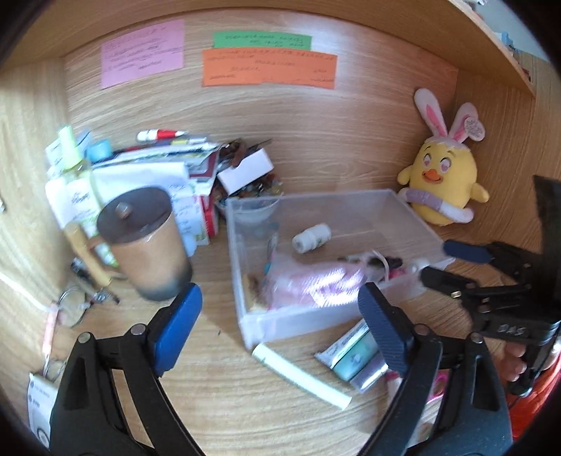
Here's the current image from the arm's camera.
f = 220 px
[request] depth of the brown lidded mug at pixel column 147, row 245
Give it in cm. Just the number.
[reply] 17.1
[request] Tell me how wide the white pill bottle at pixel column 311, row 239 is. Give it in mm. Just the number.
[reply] 29
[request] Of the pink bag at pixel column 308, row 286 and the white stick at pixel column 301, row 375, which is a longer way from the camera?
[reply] white stick
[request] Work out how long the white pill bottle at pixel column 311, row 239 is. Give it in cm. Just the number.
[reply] 5.9
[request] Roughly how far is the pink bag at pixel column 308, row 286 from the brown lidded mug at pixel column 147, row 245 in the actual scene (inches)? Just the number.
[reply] 5.7
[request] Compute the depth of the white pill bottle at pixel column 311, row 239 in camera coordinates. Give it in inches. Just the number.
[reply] 11.3
